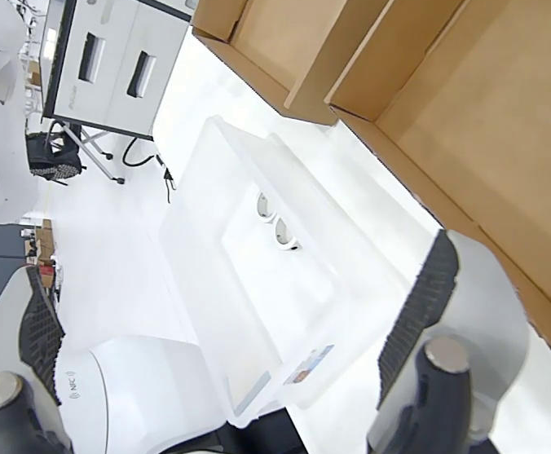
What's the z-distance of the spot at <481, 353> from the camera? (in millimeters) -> 77 millimetres
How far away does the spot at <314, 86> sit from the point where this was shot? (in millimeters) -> 394 millimetres
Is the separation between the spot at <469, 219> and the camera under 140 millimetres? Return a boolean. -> false
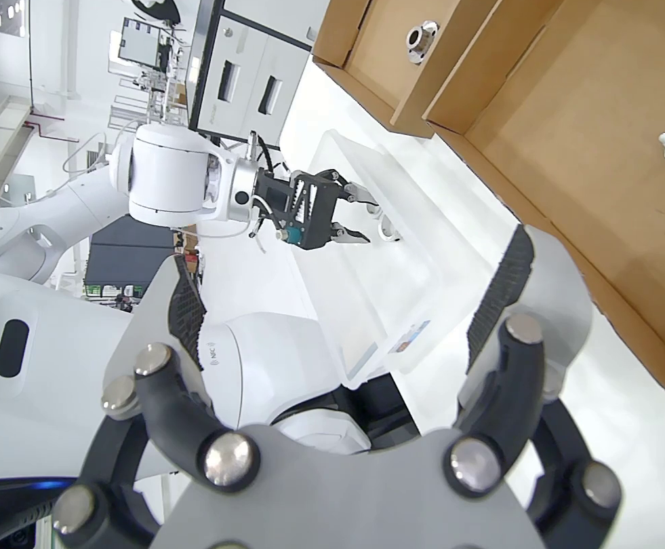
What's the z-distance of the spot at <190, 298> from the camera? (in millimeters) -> 107 millimetres
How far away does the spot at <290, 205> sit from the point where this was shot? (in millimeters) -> 311 millimetres
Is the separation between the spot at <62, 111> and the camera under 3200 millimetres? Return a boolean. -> false
